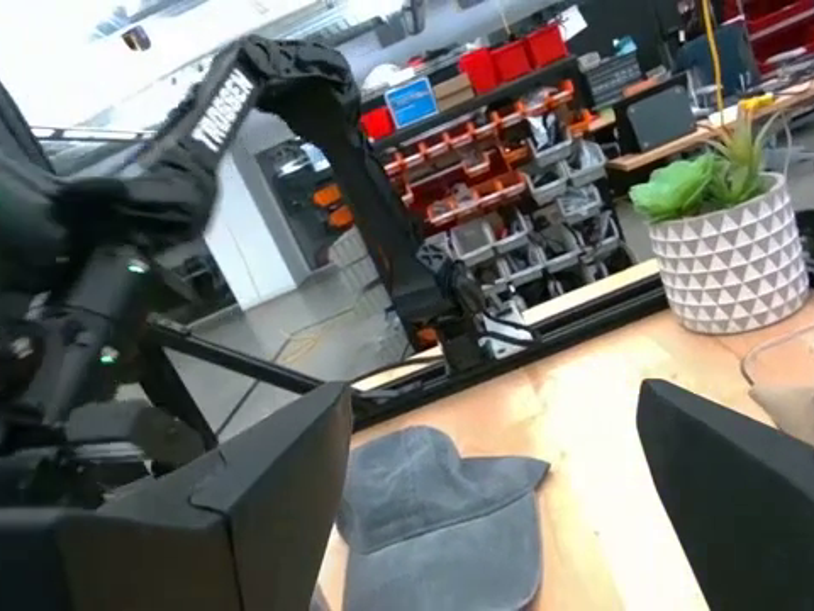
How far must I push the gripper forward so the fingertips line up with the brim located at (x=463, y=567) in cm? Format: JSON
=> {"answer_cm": 17.1}
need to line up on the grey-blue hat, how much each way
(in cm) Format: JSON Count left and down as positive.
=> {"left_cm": 1.1, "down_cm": 21.9}
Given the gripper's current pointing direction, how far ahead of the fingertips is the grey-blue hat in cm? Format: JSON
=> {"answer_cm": 21.7}
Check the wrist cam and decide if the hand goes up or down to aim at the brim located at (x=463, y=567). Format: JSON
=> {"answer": "down"}
